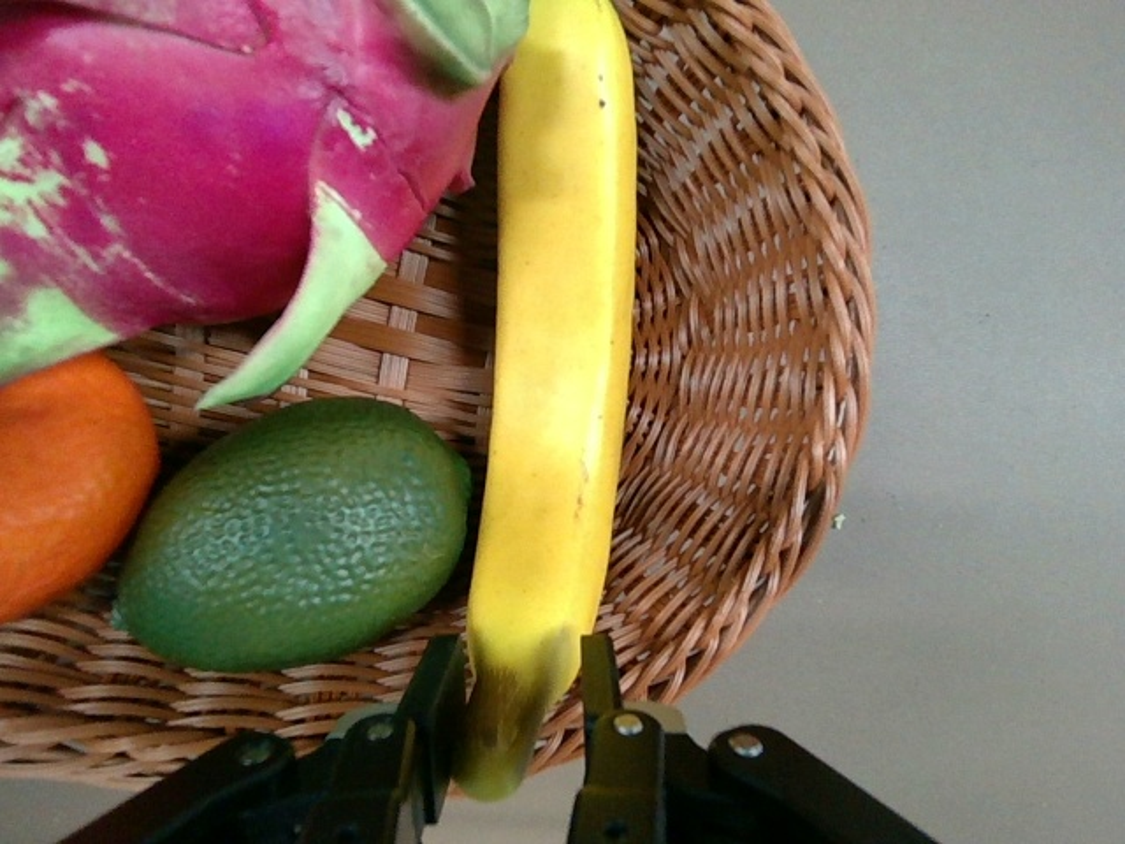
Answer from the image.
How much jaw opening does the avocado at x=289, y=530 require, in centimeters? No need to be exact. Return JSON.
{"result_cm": 8}
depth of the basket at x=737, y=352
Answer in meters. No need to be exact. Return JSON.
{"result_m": 0.21}
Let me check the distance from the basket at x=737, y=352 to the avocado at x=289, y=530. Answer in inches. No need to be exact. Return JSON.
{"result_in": 5}
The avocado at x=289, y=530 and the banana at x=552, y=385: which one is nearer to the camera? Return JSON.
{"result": "avocado"}
